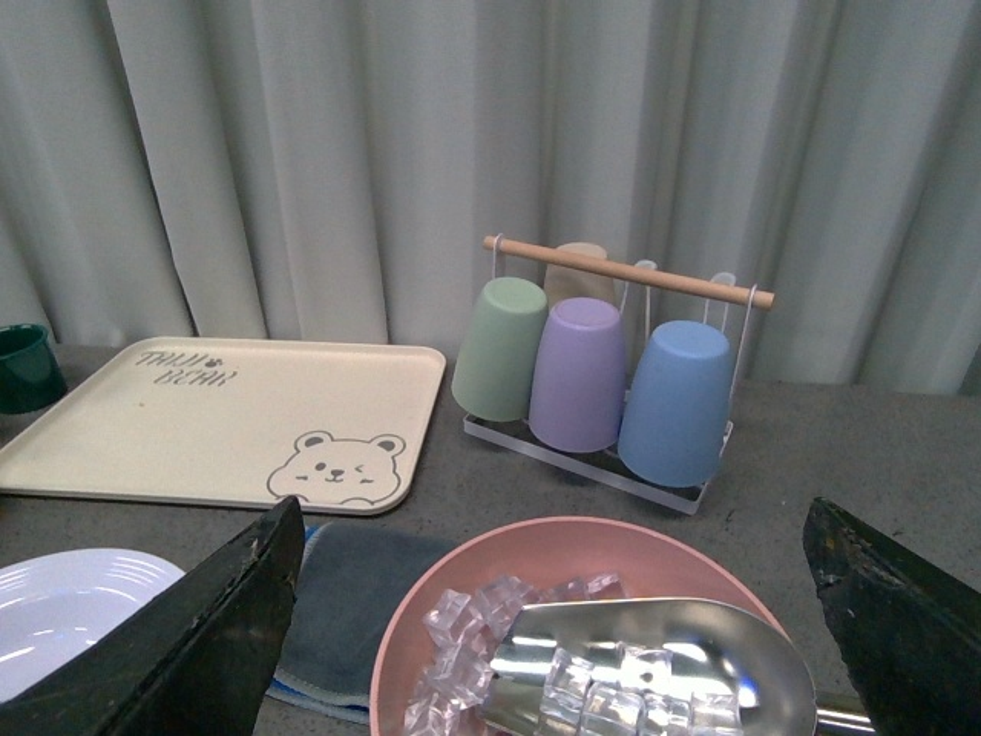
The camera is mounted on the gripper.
- measured fingertip distance to the pink bowl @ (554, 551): 28 cm
- hand lateral shift for the scoop: 10 cm right
- wrist cam up-down from the gripper's centerline to the scoop: 18 cm down
